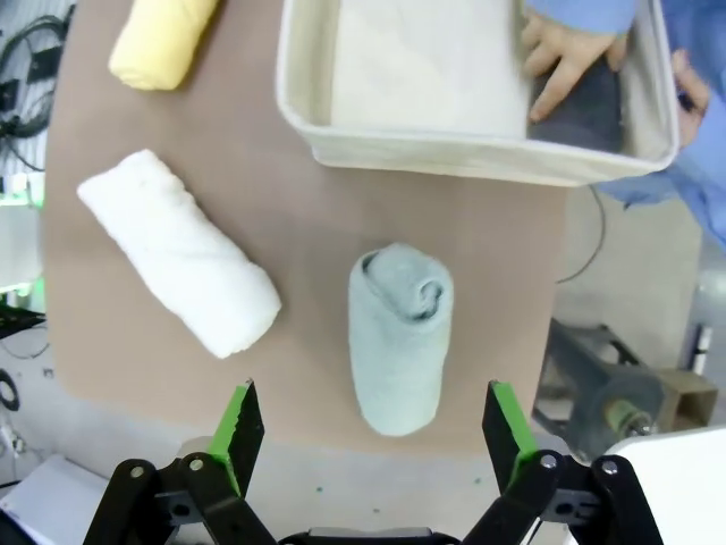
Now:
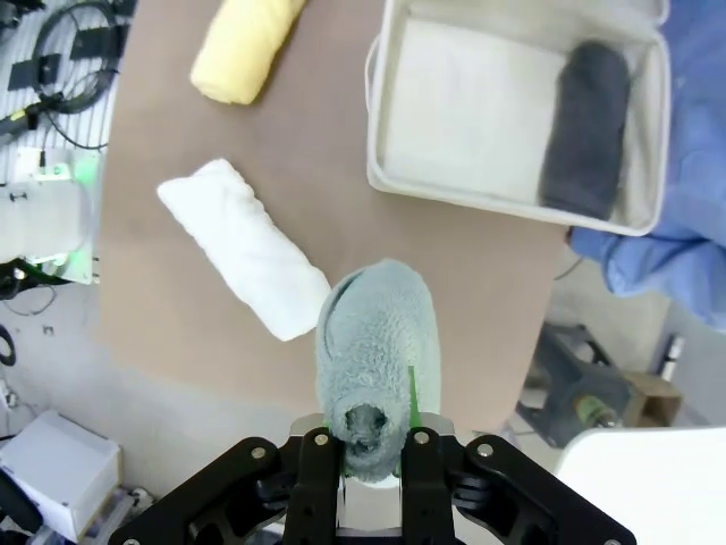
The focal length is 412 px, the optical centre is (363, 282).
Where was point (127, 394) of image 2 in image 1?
[131, 435]
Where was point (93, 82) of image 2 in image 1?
[48, 102]
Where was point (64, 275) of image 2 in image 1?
[29, 306]
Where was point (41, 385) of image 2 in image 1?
[46, 429]
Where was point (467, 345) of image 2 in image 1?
[461, 349]
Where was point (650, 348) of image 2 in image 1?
[678, 341]
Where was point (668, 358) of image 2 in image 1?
[698, 350]
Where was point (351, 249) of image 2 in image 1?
[303, 241]
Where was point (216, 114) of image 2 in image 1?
[144, 106]
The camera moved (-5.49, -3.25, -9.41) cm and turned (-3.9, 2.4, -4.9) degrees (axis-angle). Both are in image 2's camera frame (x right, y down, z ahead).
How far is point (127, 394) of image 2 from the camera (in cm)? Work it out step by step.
Match in image 1: (131, 435)
Lens distortion: too large to triangulate
Depth by eye ≈ 154.2 cm
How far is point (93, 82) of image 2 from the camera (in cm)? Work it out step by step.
Match in image 1: (48, 102)
Lens distortion: too large to triangulate
Depth by eye ≈ 54.8 cm
